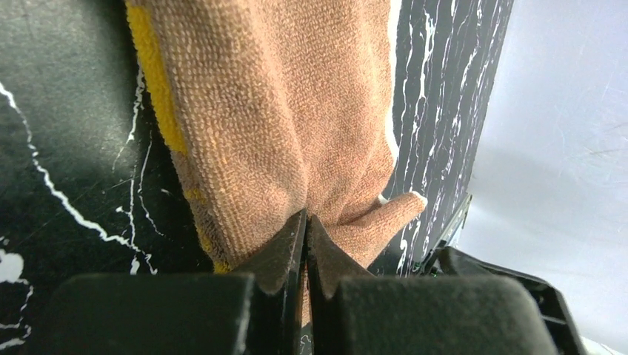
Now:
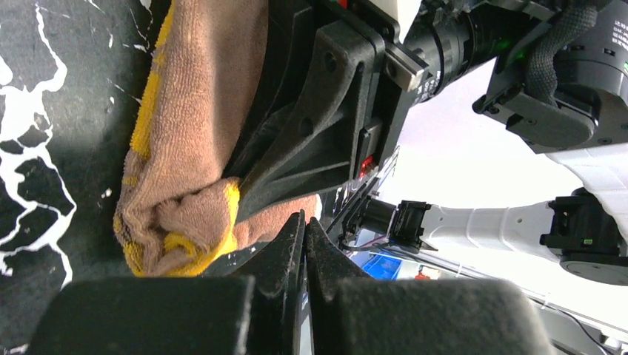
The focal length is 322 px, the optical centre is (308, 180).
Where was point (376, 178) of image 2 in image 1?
[443, 242]
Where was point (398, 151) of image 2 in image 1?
[468, 201]
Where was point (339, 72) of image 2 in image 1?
out of view
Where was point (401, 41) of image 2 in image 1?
out of view
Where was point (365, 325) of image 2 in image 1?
on the gripper
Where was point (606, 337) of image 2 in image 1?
out of view
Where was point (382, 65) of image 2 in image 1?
out of view
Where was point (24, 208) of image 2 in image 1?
out of view
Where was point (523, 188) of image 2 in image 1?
out of view
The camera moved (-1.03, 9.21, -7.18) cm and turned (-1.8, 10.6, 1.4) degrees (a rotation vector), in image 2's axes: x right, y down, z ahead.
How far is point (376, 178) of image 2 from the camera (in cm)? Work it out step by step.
In image 1: (443, 242)
Lens distortion: small
With the camera's turn undone = (443, 242) rotated by (1.8, -10.6, -1.4) degrees = (378, 226)
Shift in y = 226 - 178 = 48 px
Pixels from centre = 226 - 180 = 46 px
Depth = (focal length × move down - pixels from centre × move ahead) / shift = (322 × 9.21 - 46 × (-7.18)) / 48 = (2965.62 - (-330.28)) / 48 = 3295.9 / 48 = 68.7 cm
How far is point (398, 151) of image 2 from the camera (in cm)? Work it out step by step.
In image 1: (468, 201)
Lens distortion: small
With the camera's turn undone = (468, 201) rotated by (1.8, -10.6, -1.4) degrees = (399, 187)
Shift in y = 187 - 151 = 36 px
Pixels from centre = 187 - 180 = 7 px
Depth = (focal length × move down - pixels from centre × move ahead) / shift = (322 × 9.21 - 7 × (-7.18)) / 36 = (2965.62 - (-50.26)) / 36 = 3015.88 / 36 = 83.8 cm
